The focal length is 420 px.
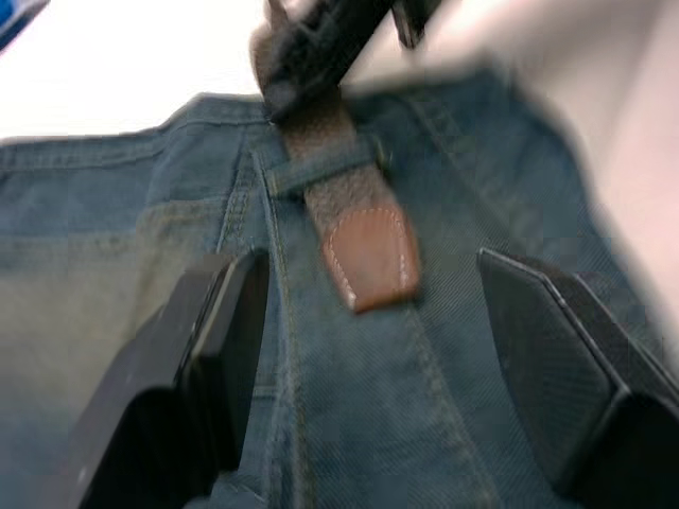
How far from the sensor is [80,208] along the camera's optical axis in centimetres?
22.3

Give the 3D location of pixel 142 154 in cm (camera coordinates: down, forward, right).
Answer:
(-5.4, 23.2, -10.8)

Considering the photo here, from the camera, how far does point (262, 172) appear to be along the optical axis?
182mm

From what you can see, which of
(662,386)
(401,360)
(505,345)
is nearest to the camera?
(662,386)

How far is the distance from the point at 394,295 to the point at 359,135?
0.070 metres

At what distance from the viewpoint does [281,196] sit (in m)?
0.162

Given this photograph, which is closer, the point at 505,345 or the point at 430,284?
the point at 505,345

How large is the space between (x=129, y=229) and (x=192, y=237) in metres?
0.041

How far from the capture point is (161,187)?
0.200 m

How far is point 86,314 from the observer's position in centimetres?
17.1

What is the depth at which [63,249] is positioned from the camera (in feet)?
0.668

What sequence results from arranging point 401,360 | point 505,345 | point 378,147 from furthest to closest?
point 378,147
point 401,360
point 505,345

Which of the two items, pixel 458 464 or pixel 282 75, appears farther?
pixel 282 75

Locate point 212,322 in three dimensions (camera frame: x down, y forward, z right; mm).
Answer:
(11, 64, -19)

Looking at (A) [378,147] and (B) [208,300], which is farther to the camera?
(A) [378,147]

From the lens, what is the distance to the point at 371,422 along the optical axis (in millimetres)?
107

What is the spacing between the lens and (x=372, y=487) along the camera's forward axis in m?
0.100

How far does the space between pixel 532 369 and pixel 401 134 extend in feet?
0.411

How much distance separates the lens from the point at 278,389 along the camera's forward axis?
0.118 m

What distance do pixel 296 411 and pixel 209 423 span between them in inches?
2.03

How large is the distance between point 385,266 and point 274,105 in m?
0.086

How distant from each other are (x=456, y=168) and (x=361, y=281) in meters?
0.065

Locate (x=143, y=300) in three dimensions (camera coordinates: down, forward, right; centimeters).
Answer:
(1.9, 16.5, -7.7)
